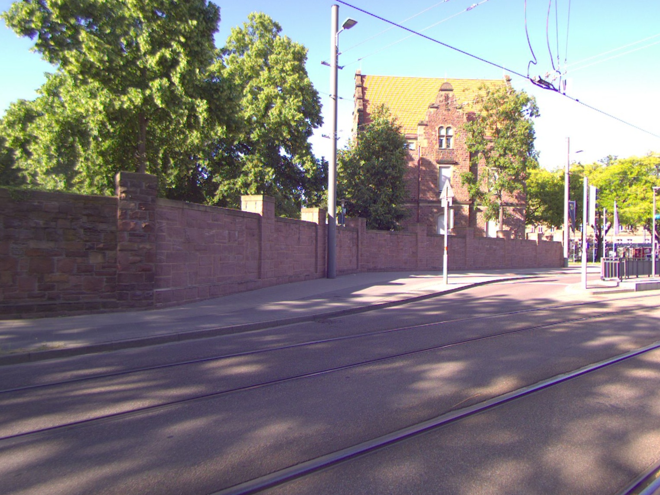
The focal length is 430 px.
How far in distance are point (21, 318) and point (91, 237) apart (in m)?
1.82

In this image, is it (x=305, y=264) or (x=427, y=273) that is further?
(x=427, y=273)

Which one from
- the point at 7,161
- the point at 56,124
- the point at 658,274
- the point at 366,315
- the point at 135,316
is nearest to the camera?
the point at 135,316

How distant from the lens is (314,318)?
9.00m

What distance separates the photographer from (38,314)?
801 centimetres

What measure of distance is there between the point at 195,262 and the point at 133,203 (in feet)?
6.82

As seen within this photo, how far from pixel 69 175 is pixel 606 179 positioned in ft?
190

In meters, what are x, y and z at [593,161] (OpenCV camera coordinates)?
(35.18, -11.08, 56.61)

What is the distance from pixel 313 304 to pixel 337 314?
675 millimetres

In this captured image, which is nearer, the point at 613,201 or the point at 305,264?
the point at 305,264

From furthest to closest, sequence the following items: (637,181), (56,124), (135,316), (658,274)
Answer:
(637,181)
(658,274)
(56,124)
(135,316)

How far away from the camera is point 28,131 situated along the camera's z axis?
52.3ft

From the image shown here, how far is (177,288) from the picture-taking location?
9714 mm

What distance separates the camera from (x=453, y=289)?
49.7ft

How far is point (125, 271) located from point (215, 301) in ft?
6.60

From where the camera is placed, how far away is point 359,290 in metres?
12.7

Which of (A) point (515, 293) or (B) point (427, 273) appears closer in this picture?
(A) point (515, 293)

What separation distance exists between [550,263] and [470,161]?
44.7 ft

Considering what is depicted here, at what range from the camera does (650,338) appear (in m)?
7.34

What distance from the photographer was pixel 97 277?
342 inches

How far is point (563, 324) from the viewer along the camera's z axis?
336 inches

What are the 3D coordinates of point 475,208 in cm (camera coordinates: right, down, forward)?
(1512, -393, 4408)

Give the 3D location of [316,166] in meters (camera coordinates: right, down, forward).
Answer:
(-1.06, -5.97, 32.85)
